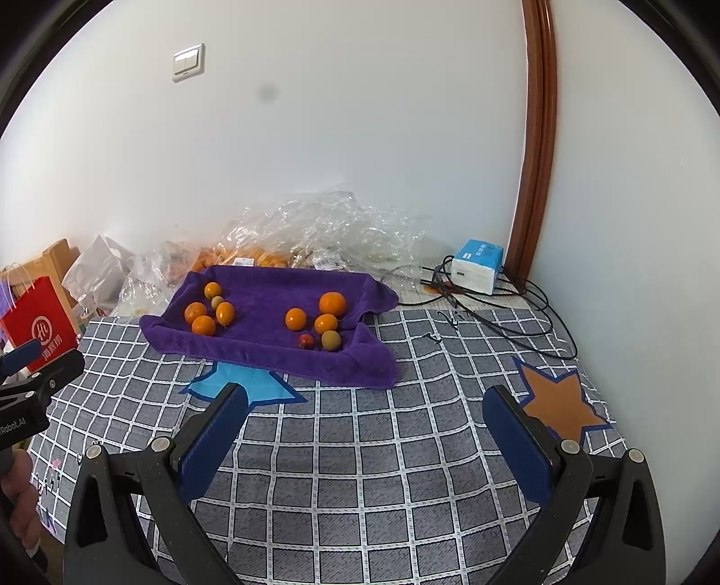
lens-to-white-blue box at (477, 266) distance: 0.486 m
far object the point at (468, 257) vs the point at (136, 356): the point at (468, 257)
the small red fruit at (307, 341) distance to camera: 0.359 m
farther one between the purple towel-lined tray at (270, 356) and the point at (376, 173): the point at (376, 173)
